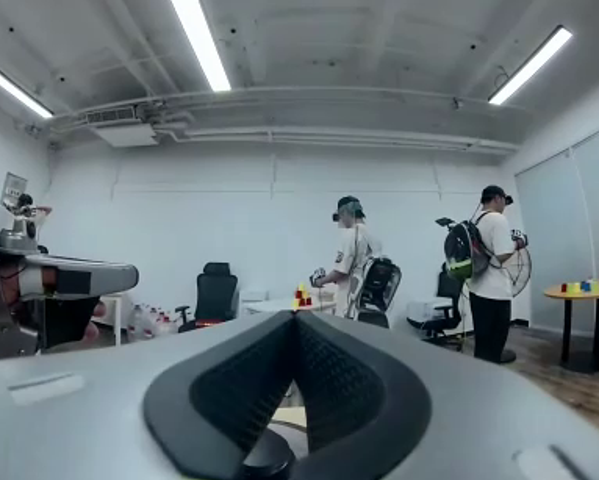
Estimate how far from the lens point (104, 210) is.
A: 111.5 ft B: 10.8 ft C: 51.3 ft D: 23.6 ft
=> B: 10.8 ft
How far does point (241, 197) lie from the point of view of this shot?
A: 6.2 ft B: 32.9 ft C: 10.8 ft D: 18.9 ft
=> C: 10.8 ft
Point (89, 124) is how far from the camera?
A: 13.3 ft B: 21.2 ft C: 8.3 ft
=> C: 8.3 ft
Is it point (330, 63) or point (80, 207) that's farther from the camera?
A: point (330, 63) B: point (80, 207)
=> B: point (80, 207)
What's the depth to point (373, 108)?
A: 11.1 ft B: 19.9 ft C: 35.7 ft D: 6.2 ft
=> A: 11.1 ft
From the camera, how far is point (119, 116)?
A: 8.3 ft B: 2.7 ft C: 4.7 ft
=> A: 8.3 ft
